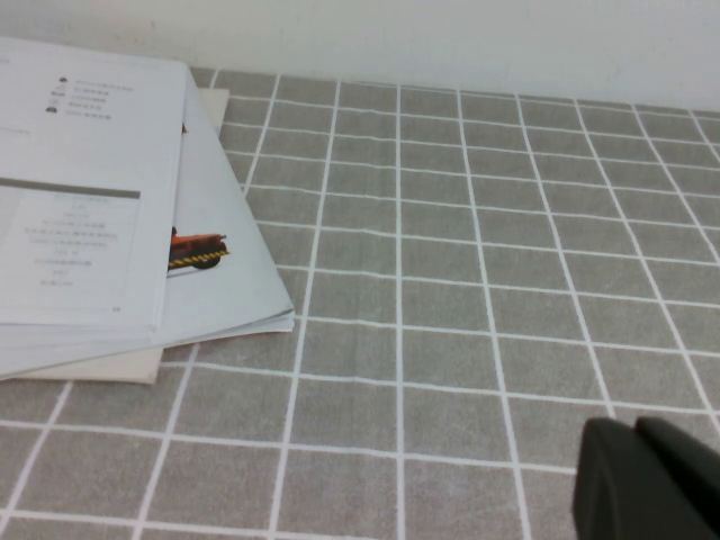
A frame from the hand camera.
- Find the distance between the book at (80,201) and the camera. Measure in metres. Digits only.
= 0.385
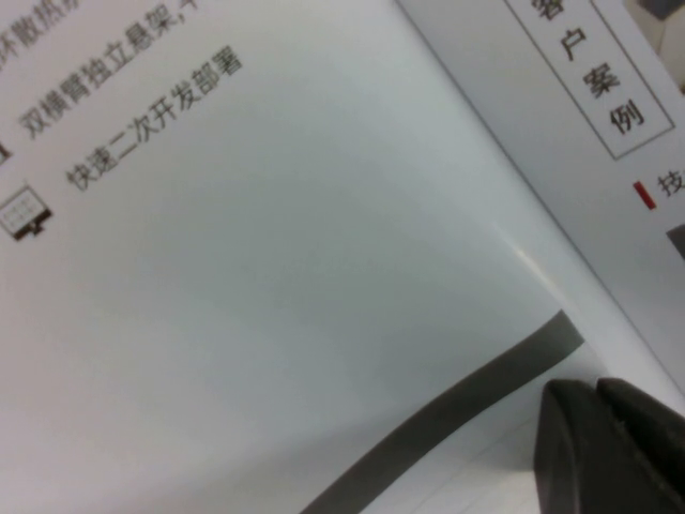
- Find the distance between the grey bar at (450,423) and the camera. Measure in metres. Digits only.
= 0.155
